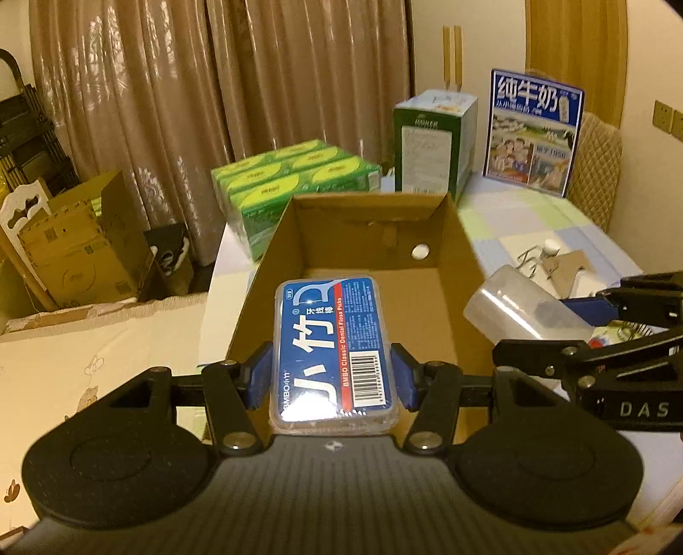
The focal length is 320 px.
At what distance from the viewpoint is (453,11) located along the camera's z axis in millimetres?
762

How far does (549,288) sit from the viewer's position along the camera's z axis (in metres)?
0.418

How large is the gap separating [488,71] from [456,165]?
515mm

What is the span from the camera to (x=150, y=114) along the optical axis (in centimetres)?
119.9

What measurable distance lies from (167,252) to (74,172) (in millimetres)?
796

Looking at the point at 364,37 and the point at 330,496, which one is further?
the point at 364,37

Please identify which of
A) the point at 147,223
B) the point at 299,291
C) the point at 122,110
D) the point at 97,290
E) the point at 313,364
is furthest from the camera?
the point at 147,223

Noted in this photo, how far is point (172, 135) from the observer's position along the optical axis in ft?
4.183

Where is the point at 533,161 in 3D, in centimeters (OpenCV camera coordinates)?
(47.4, -26.1, 61.9)

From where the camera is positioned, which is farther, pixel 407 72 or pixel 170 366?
pixel 407 72

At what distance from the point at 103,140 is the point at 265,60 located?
2.926ft

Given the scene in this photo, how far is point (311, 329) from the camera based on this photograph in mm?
144

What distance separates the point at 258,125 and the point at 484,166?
1.041m

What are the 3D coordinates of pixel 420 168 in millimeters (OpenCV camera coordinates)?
(160, -192, 560)

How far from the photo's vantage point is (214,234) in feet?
5.422

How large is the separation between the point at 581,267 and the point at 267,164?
0.606 metres

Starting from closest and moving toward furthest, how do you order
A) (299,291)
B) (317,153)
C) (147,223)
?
1. (299,291)
2. (317,153)
3. (147,223)

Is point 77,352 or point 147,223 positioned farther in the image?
point 147,223

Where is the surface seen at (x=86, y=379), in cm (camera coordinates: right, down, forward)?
(-68.3, 29.8, 64.2)

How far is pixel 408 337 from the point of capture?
0.382 metres

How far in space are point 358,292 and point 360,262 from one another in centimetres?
32.0

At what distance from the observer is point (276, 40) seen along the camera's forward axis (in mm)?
1134

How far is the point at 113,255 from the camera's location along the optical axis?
84.8 cm
